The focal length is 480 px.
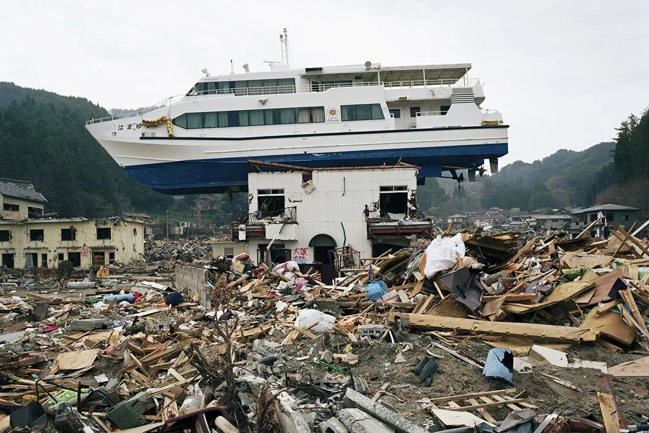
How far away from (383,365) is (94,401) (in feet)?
11.6

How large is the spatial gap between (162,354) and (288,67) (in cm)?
2249

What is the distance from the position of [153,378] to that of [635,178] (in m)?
54.4

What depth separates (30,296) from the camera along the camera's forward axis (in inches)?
539

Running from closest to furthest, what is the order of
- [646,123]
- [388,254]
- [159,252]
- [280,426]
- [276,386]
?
1. [280,426]
2. [276,386]
3. [388,254]
4. [159,252]
5. [646,123]

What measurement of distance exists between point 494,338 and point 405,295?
7.85 feet

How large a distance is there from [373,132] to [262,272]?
13.3m

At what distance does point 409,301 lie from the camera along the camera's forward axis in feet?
30.0

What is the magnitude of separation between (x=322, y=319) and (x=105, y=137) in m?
22.9

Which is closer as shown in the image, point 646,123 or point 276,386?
point 276,386

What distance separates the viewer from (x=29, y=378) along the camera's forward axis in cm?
680

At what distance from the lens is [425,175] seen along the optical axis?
26.6 m

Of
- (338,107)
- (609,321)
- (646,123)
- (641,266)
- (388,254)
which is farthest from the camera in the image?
(646,123)

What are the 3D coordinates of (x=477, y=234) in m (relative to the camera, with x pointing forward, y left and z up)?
(10.80, -3.45, -0.40)

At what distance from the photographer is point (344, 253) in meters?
17.8

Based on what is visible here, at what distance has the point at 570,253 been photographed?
10.4 metres

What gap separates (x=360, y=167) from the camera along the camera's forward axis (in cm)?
2119

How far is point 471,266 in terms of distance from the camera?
873 cm

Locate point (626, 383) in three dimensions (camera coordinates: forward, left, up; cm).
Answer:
(563, -355, -196)

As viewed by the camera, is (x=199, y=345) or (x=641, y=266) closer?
(x=199, y=345)

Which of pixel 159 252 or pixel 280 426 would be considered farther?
pixel 159 252

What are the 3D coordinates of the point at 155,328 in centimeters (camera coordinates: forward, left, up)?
(931, 329, -217)

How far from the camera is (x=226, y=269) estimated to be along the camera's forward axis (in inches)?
530
